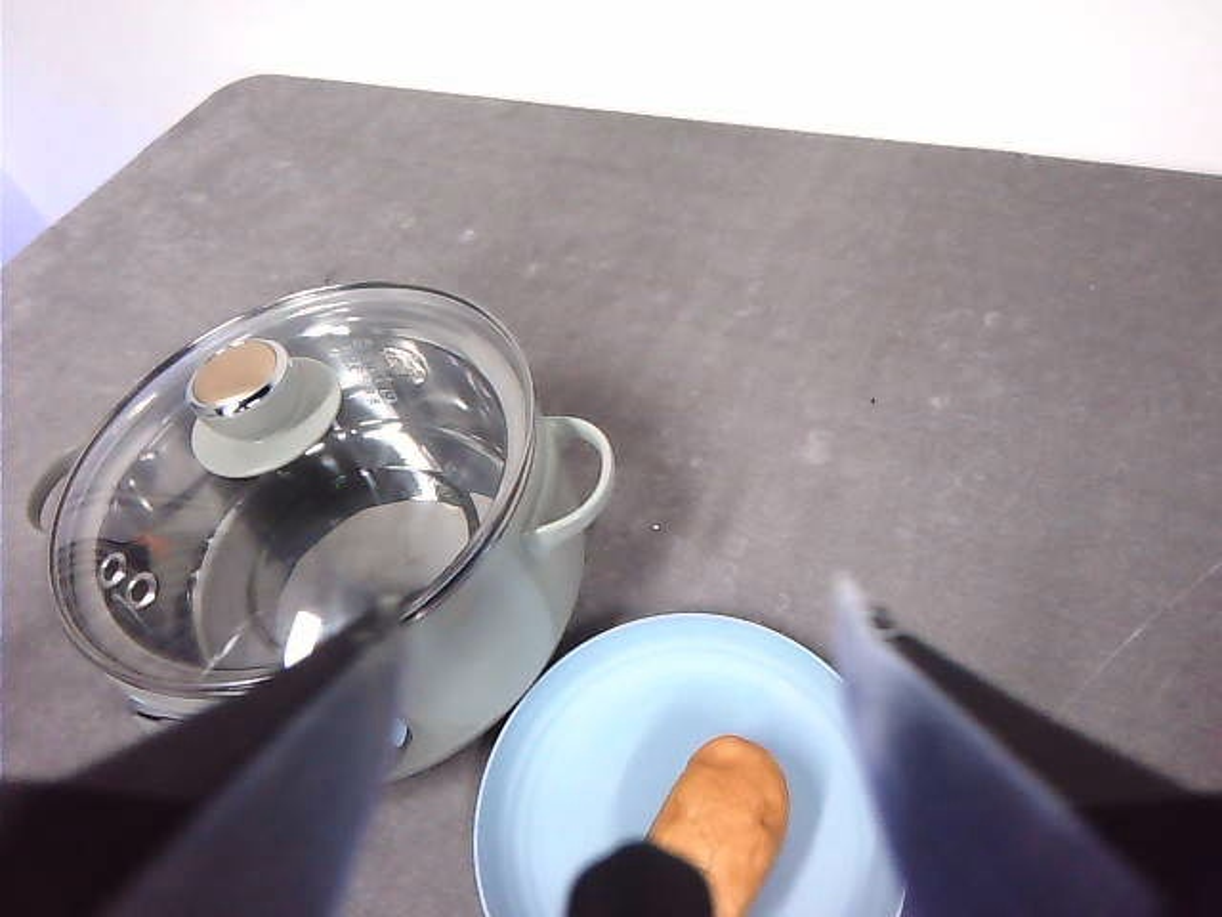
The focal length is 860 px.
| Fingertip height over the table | 31.5 centimetres |
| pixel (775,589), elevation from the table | 0.0 centimetres |
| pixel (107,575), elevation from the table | 11.9 centimetres |
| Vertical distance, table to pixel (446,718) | 6.1 centimetres |
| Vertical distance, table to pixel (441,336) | 12.7 centimetres |
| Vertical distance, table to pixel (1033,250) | 0.0 centimetres |
